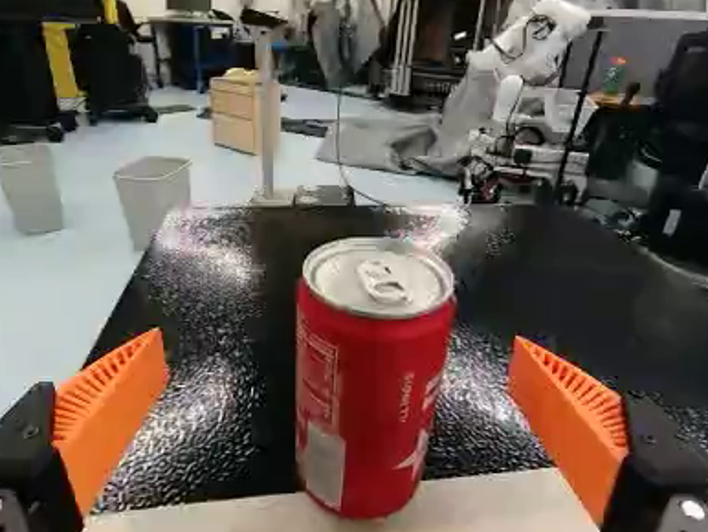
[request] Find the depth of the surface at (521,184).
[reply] approx. 223.0 cm
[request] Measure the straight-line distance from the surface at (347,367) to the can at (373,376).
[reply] approx. 0.9 cm
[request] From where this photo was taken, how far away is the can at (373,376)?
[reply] approx. 15.0 cm
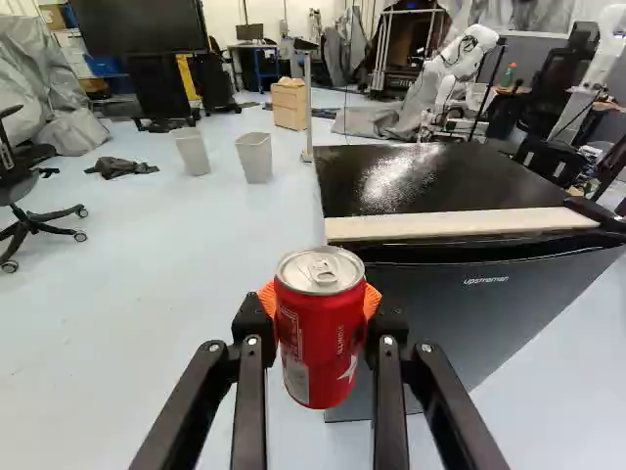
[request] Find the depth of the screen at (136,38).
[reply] approx. 268.5 cm
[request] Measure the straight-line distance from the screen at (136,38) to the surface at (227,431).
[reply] approx. 408.6 cm
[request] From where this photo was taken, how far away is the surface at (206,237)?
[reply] approx. 157.0 cm
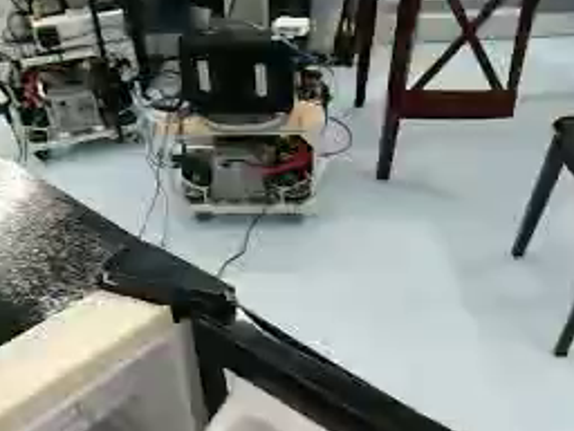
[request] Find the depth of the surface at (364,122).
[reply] approx. 261.2 cm
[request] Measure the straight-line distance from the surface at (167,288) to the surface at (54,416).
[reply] approx. 10.4 cm
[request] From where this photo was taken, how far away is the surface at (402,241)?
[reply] approx. 181.9 cm
